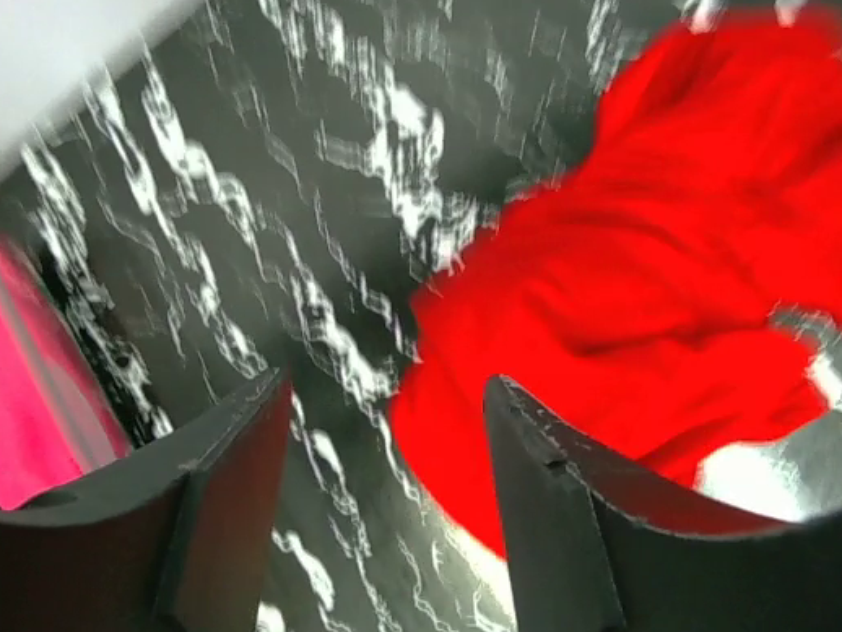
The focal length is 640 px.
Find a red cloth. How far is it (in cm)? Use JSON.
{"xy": [743, 184], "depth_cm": 37.5}
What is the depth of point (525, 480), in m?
0.11
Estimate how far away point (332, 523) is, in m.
0.44
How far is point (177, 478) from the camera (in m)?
0.08
